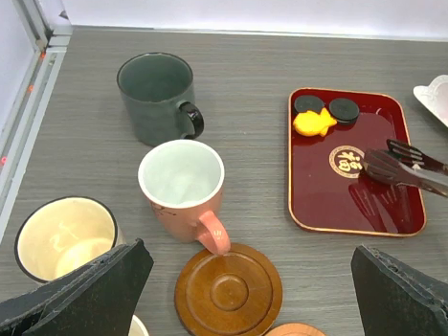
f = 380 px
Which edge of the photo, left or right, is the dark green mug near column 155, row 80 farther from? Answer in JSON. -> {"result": "right"}
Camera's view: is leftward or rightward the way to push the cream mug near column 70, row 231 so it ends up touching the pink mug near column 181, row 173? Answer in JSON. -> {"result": "rightward"}
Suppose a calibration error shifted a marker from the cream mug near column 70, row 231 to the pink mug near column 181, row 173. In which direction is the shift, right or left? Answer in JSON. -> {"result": "right"}
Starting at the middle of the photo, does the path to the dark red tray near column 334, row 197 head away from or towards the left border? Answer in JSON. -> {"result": "away from"}
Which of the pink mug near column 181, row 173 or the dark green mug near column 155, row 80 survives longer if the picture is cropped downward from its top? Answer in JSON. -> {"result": "the pink mug"}
